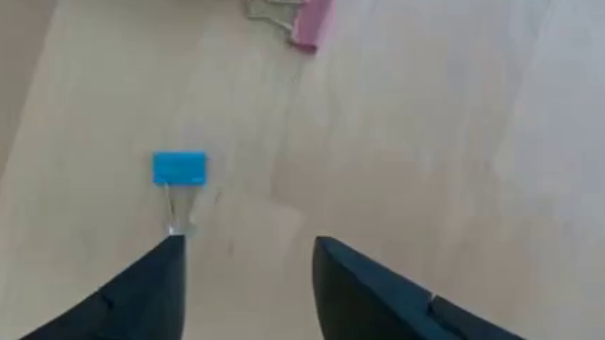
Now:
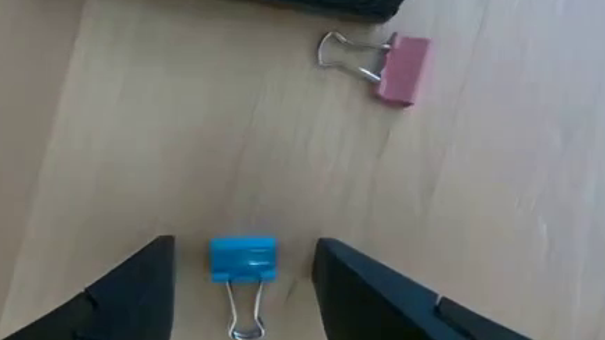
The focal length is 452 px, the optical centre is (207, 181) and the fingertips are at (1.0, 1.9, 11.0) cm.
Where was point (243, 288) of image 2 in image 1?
[180, 191]
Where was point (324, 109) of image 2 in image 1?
[250, 53]
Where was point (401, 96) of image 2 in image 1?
[309, 42]
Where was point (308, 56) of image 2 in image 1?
[237, 10]
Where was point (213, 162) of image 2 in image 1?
[161, 94]
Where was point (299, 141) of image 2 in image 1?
[229, 79]
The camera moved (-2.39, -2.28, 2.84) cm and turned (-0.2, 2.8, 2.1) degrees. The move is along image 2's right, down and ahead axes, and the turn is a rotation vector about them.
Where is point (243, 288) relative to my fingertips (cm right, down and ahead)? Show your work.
Match in image 1: (180, 191)
Lens distortion: small
With the camera's turn undone = (180, 191) rotated by (0.2, -2.8, -2.1) degrees = (158, 191)
Parallax in y = 191 - 288 = -97 px
Pixels from centre = 191 - 181 = 10 px
Depth = (focal length * move down - pixels from centre * move ahead) / parallax = (452 * (-2.28) - 10 * 2.84) / (-97) = (-1030.56 - 28.4) / (-97) = -1058.96 / (-97) = 10.9 cm
Right of the camera = (x - centre x) * depth / focal length = (243 - 207) * 10.9 / 452 = 0.9 cm
Down from the camera = (y - centre y) * depth / focal length = (288 - 181) * 10.9 / 452 = 2.6 cm
From the fingertips = (right, down, depth) - fingertips = (0.9, 2.6, 10.9) - (1.0, 1.9, 11.0) = (-0.1, 0.7, -0.1) cm
Between the fingers? yes
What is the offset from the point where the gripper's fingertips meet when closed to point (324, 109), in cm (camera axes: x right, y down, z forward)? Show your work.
Match in image 1: (250, 53)
Lens distortion: small
With the camera's turn undone = (250, 53) rotated by (0.2, -2.8, -2.1) degrees = (223, 51)
Parallax in x = 223 - 324 = -101 px
Pixels from centre = 223 - 207 = 16 px
Depth = (focal length * move right - pixels from centre * move ahead) / parallax = (452 * (-2.39) - 16 * 2.84) / (-101) = (-1080.28 - 45.44) / (-101) = -1125.72 / (-101) = 11.1 cm
Right of the camera = (x - centre x) * depth / focal length = (324 - 207) * 11.1 / 452 = 2.9 cm
Down from the camera = (y - centre y) * depth / focal length = (109 - 181) * 11.1 / 452 = -1.8 cm
From the fingertips = (right, down, depth) - fingertips = (2.9, -1.8, 11.1) - (1.0, 1.9, 11.0) = (1.9, -3.7, 0.1) cm
Between the fingers? no
